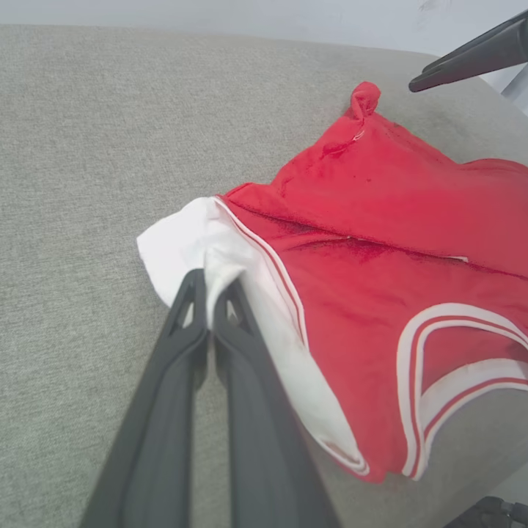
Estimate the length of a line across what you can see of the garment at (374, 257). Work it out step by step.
Physical span ≈ 23.5 cm
Endpoints: (280, 170), (515, 388)
Span in the image = sqrt((515 - 280)^2 + (388 - 170)^2) = 321 px
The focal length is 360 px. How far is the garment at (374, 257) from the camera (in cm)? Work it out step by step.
Distance from the camera = focal length * physical span / span in the image = 360 * 23.5 / 321 = 26.4 cm
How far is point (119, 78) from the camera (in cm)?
31.6
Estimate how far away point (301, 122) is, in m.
0.34
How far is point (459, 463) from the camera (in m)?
0.22
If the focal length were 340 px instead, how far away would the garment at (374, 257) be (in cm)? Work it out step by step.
Distance from the camera = focal length * physical span / span in the image = 340 * 23.5 / 321 = 24.9 cm
